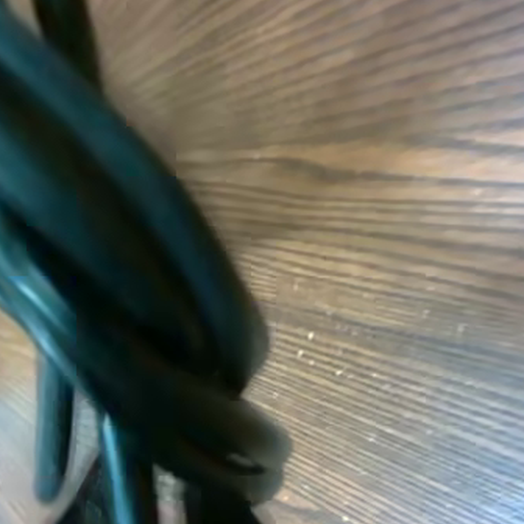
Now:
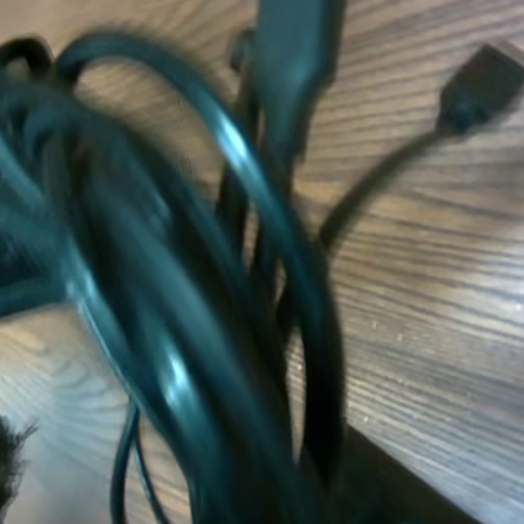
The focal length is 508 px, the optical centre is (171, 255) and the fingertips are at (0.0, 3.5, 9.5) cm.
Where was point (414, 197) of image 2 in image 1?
[457, 146]
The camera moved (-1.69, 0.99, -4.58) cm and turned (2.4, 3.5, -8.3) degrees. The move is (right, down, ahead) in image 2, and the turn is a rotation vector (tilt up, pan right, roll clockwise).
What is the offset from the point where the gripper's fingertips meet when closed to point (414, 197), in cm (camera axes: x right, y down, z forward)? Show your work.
In image 1: (457, 146)
Lens distortion: small
Without the rotation = (457, 146) rotated by (-2.4, -3.5, 8.3) degrees = (426, 210)
Shift in y = 210 − 197 = 13 px
Pixels from centre = 210 − 255 = -45 px
Depth = (focal length × move down − pixels from centre × move ahead) / shift = (508 × 0.99 − (-45) × (-4.58)) / 13 = (502.92 − 206.1) / 13 = 296.82 / 13 = 22.8 cm
Right of the camera = (x − centre x) × depth / focal length = (414 − 171) × 22.8 / 508 = 10.9 cm
Down from the camera = (y − centre y) × depth / focal length = (197 − 255) × 22.8 / 508 = -2.6 cm
Offset = (right, down, depth) − fingertips = (10.9, -2.6, 22.8) − (0.0, 3.5, 9.5) = (10.9, -6.1, 13.3) cm
Between the fingers? no
